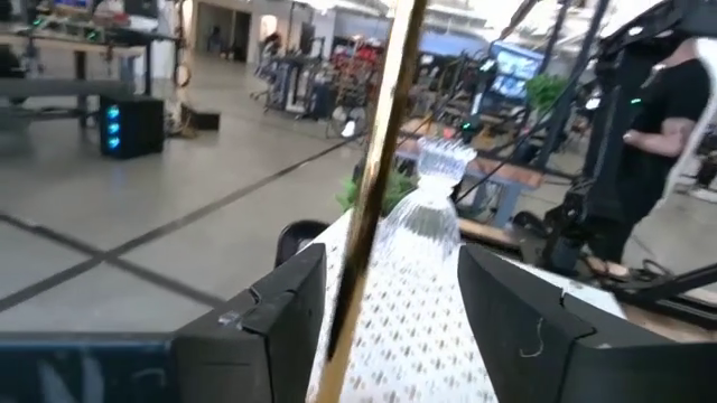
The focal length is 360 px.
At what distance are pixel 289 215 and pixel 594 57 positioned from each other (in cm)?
207.0

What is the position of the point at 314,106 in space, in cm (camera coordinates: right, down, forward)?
(-57.7, -123.5, 450.7)

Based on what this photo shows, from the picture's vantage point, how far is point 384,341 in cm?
20.6

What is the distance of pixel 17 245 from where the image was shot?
1.630 metres

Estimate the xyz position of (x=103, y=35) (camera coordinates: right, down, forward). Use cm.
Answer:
(-207.8, -138.5, 290.5)

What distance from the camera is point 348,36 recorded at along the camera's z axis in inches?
167.52

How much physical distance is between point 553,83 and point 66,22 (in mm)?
3448

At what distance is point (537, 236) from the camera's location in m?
0.760

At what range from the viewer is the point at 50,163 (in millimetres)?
2420

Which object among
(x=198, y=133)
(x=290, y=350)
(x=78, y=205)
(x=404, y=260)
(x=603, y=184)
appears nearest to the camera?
(x=290, y=350)

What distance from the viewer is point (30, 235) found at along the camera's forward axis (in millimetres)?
1714

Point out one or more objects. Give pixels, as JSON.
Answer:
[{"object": "slim stem", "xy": [375, 190]}]

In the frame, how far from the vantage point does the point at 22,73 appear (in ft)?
8.630

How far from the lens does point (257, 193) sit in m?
2.679

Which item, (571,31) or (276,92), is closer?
(571,31)

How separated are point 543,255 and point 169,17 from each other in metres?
4.054

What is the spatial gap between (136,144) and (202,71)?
6.295 feet

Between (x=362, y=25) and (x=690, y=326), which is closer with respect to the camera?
(x=690, y=326)
